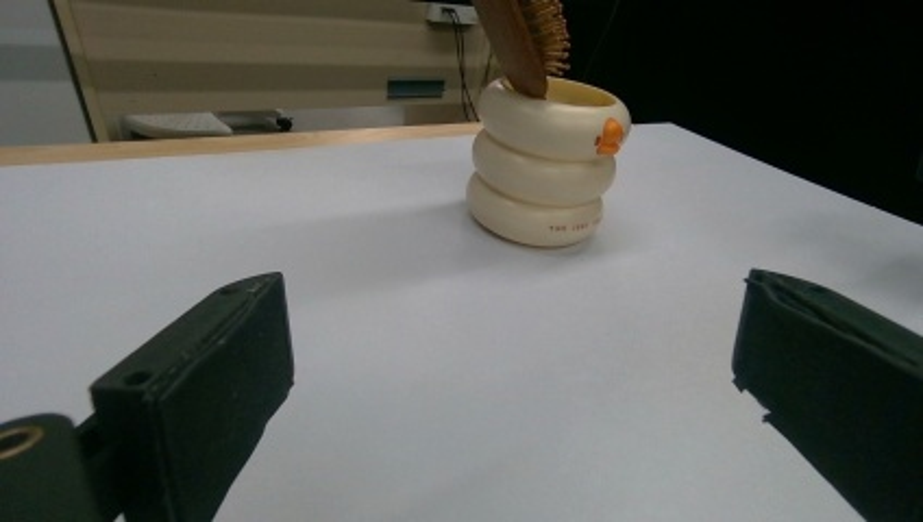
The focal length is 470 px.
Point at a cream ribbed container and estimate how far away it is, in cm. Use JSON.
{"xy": [549, 140], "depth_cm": 28.7}
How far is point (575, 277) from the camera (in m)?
0.31
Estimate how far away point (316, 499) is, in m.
0.17
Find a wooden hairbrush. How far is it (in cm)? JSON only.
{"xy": [523, 25], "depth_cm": 25.4}
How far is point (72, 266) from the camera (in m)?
0.25
